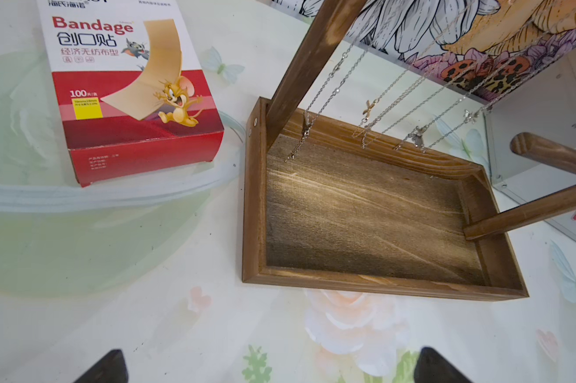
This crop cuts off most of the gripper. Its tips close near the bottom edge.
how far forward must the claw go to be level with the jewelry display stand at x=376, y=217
Roughly 0.209 m.

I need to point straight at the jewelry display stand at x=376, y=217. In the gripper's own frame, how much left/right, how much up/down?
Right 0.107 m, then down 0.067 m.

